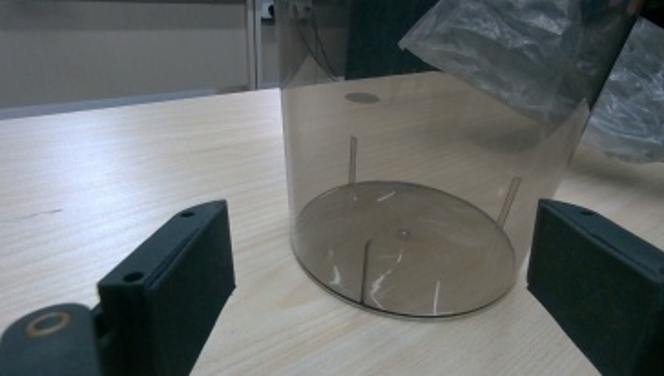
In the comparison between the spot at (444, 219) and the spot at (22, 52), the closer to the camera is the spot at (444, 219).
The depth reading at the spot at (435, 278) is 0.183 m.
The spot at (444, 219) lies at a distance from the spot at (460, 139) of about 0.037 m.
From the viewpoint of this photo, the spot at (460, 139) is 0.151 m away.
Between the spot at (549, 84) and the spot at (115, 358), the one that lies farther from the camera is the spot at (549, 84).
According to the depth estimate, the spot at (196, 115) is 0.434 m from the camera.
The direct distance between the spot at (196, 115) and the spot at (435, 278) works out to 0.339 m.
